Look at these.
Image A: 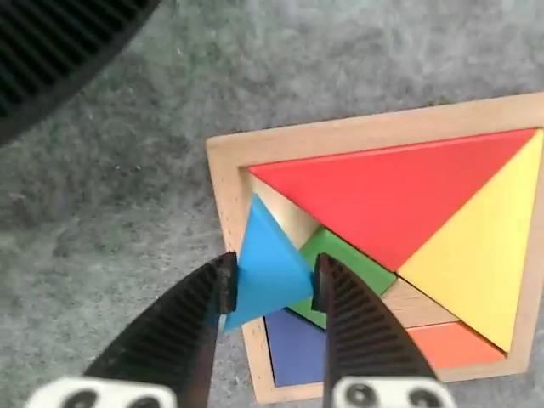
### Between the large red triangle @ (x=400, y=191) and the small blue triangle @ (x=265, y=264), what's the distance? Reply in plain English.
I'd say 5.5 cm.

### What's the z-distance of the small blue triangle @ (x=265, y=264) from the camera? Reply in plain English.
11.6 cm, roughly.

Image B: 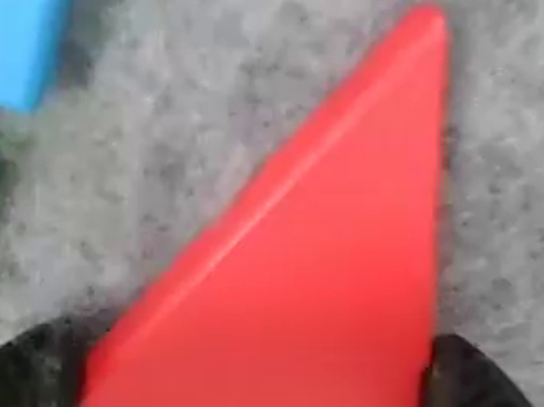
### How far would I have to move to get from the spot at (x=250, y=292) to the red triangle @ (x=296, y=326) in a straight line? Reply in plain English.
0.7 cm or so.

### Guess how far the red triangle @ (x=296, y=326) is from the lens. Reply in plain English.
I'd estimate 10.5 cm.

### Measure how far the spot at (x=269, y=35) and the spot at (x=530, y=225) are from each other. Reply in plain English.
4.1 cm

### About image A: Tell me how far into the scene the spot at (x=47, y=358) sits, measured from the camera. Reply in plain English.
Looks like 16.7 cm.

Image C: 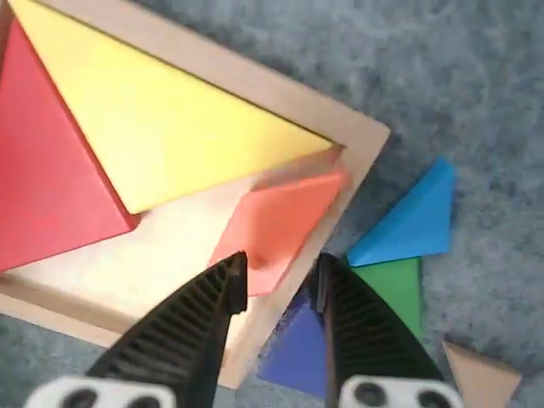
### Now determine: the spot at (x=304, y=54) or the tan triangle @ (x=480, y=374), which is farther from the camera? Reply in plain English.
It's the tan triangle @ (x=480, y=374).

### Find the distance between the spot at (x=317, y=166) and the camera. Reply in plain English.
12.3 cm from the camera.

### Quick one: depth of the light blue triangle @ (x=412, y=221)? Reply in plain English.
Estimated at 12.6 cm.

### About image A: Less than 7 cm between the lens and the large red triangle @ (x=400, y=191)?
no

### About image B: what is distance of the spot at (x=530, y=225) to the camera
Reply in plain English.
The depth is 11.2 cm.

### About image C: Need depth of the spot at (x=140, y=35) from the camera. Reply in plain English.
About 10.6 cm from the camera.

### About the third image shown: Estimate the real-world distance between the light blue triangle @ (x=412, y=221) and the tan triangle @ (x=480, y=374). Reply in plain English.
Approximately 7.4 cm.

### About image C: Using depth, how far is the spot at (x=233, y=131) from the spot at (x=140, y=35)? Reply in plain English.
Somewhere around 3.6 cm.

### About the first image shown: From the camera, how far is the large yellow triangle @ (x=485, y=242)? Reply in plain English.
14.3 cm or so.

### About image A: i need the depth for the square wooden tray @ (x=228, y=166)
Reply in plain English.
12.9 cm, roughly.

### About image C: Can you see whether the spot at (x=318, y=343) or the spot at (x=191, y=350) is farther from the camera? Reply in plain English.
The spot at (x=318, y=343) sits farther back.

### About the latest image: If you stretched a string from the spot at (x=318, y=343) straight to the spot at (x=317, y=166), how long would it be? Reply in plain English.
I get 7.0 cm.

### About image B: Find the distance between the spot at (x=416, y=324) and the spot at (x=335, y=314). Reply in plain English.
approx 1.0 cm

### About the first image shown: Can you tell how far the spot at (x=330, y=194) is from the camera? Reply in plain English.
It's roughly 13.5 cm from the lens.

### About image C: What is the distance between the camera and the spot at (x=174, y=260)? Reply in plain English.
It's 14.2 cm away.

